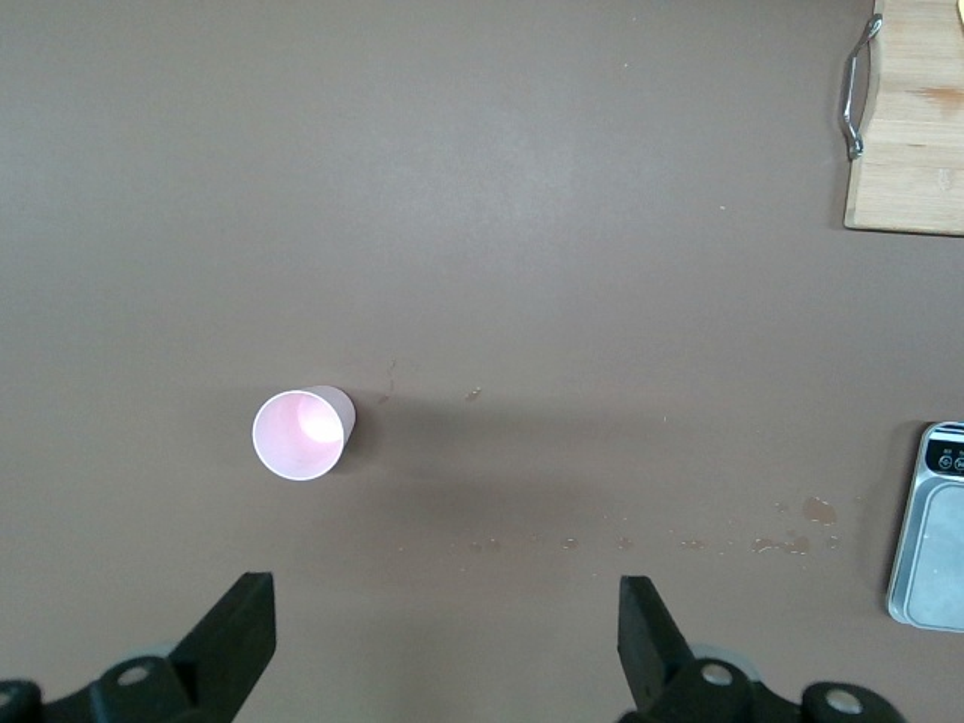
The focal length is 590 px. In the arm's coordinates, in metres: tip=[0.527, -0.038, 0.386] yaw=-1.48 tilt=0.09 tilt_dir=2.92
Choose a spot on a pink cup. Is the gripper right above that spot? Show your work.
Pink cup: at (303, 428)
Going straight down, the gripper lands at: (487, 360)
Error right in the picture ≈ -0.177 m
Error up in the picture ≈ -0.060 m
Picture right, in the arm's axes = (cos(yaw), sin(yaw)) = (cos(-1.48), sin(-1.48)) = (0.091, -0.996)
Picture up, in the arm's axes = (-sin(yaw), cos(yaw)) = (0.996, 0.091)
Move = error right · picture right + error up · picture up = -0.177 · (0.091, -0.996) + (-0.060) · (0.996, 0.091) = (-0.076, 0.171) m
New position = tip + move = (0.527, -0.038) + (-0.076, 0.171) = (0.451, 0.133) m
Length of the move = √((-0.076)² + 0.171²) = 0.187 m
Lined up (within 0.02 m)? 0.187 ≥ 0.02, so no
